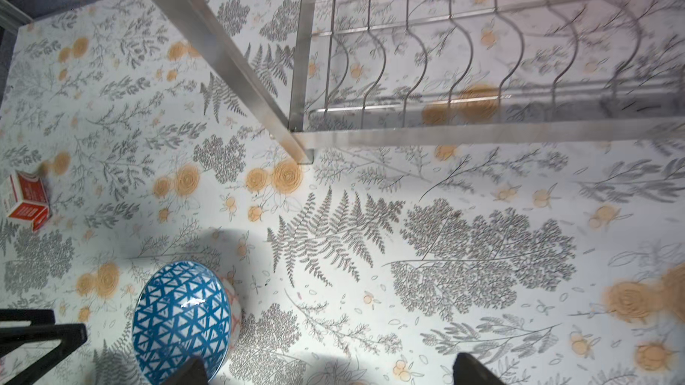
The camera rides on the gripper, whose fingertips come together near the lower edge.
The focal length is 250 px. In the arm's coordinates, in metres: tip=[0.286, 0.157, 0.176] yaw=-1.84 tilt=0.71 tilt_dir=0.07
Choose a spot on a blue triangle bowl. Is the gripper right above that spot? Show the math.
Blue triangle bowl: at (183, 321)
Going straight down, the gripper lands at: (374, 314)
Gap right in the image ≈ -0.210 m
Gap up in the image ≈ -0.014 m
Image right, in the arm's axes = (cos(yaw), sin(yaw)) = (cos(-1.84), sin(-1.84)) = (-0.266, -0.964)
Image up, in the arm's axes = (-sin(yaw), cos(yaw)) = (0.964, -0.266)
Move = gap right × image right + gap up × image up = -0.210 × (-0.266, -0.964) + (-0.014) × (0.964, -0.266) = (0.042, 0.206) m
Target = tip + move = (0.286, 0.157) + (0.042, 0.206) = (0.328, 0.363) m
Length of the move = √(0.042² + 0.206²) = 0.210 m
Lined up (within 0.02 m)? 0.210 ≥ 0.02, so no
